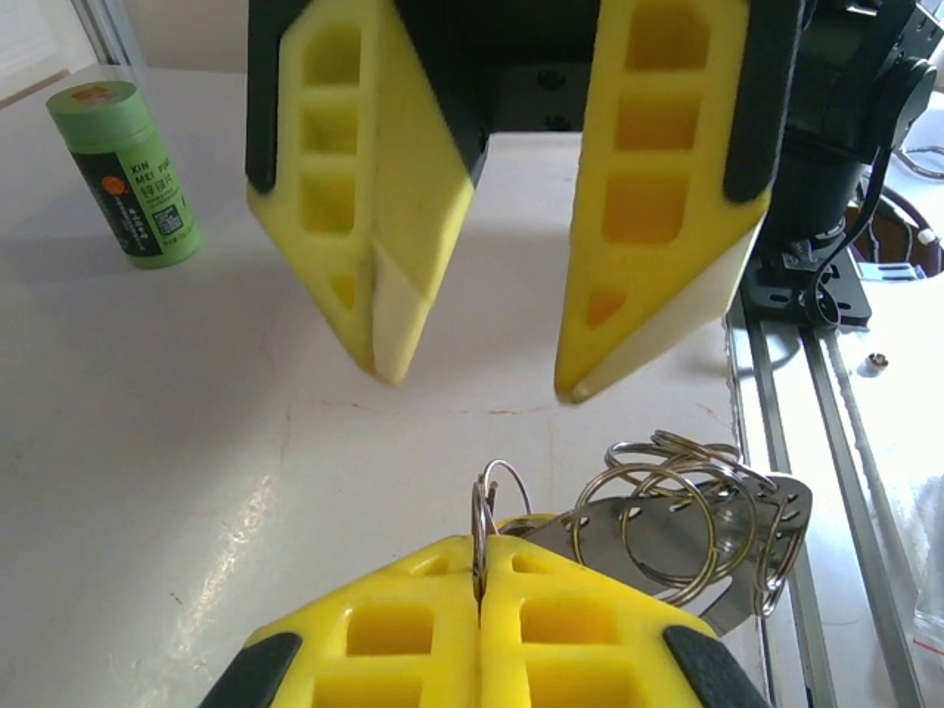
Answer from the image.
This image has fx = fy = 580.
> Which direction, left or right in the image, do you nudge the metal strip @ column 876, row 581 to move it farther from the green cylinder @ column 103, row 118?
right
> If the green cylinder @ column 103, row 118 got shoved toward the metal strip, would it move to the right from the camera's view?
yes
